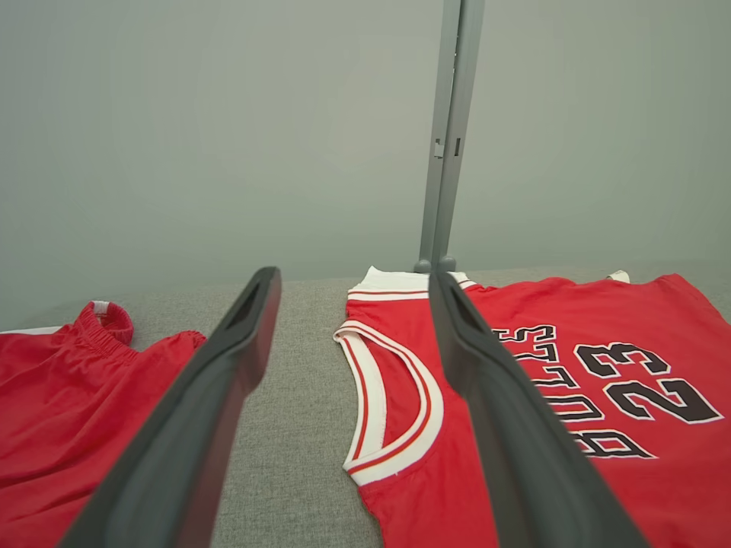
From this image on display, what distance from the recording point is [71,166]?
19.94 inches

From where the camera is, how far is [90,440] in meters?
0.23

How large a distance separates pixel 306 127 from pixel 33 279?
515 mm

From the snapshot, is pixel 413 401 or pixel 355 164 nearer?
pixel 413 401

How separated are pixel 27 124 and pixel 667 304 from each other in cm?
82.7

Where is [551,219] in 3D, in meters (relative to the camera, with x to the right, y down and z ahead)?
(0.393, -0.116, 0.806)

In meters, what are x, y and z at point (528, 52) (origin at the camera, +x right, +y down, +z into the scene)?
(0.284, -0.388, 0.646)

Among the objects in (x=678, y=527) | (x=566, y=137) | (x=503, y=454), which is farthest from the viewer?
(x=566, y=137)

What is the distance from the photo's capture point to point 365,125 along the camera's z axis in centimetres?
63.8

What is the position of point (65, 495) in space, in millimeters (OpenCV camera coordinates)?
(-174, 129, 201)

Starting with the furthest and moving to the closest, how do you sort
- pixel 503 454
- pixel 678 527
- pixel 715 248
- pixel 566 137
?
pixel 715 248 > pixel 566 137 > pixel 678 527 > pixel 503 454

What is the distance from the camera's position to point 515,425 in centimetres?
6.7

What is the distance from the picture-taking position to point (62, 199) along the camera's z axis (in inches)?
20.58

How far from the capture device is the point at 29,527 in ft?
0.60

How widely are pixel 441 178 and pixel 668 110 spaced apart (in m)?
0.47

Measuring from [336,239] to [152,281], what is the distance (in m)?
0.34

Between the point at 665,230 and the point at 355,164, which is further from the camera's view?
the point at 665,230

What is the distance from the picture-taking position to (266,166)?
0.61 meters

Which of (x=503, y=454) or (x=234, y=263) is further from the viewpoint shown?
(x=234, y=263)

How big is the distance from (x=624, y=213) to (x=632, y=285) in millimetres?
472

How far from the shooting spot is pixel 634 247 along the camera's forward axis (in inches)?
34.39

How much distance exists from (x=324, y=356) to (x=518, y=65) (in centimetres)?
62.9

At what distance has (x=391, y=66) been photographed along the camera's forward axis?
603 mm
